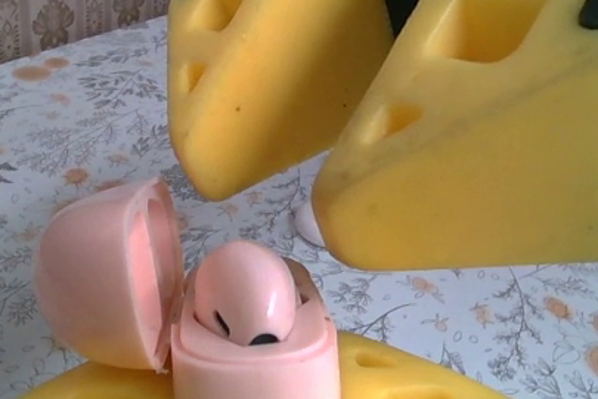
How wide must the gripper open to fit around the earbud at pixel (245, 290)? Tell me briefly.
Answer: Roughly 1.2cm.
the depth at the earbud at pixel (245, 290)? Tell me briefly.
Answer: About 6.7cm from the camera.
